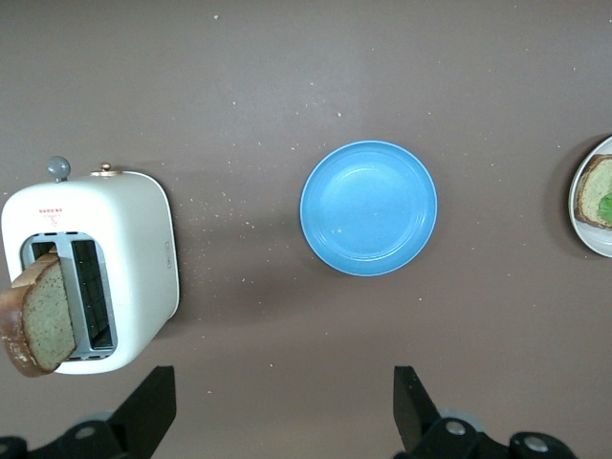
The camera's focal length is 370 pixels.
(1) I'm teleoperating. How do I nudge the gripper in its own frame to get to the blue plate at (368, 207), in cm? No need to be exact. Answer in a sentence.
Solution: Measured from the fingertips in the end effector's frame, the blue plate at (368, 207) lies 10 centimetres right, 7 centimetres up and 39 centimetres forward.
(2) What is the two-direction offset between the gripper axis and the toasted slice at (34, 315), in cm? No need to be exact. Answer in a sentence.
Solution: To center the toasted slice at (34, 315) on the tool axis, the gripper moves 25 centimetres left and 3 centimetres down.
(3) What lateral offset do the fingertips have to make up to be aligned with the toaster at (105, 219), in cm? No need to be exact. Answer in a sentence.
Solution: Measured left/right from the fingertips, the toaster at (105, 219) sits 20 centimetres left.
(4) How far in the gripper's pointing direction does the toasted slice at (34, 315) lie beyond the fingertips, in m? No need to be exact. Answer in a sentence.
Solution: Along the gripper's pointing direction, the toasted slice at (34, 315) lies ahead of the fingertips by 0.18 metres.
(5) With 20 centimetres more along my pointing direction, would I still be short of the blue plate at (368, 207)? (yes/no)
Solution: yes
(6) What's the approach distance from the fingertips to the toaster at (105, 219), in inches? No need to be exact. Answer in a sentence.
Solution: Looking down the gripper's axis, the fingertips are behind the toaster at (105, 219) by 9 inches.
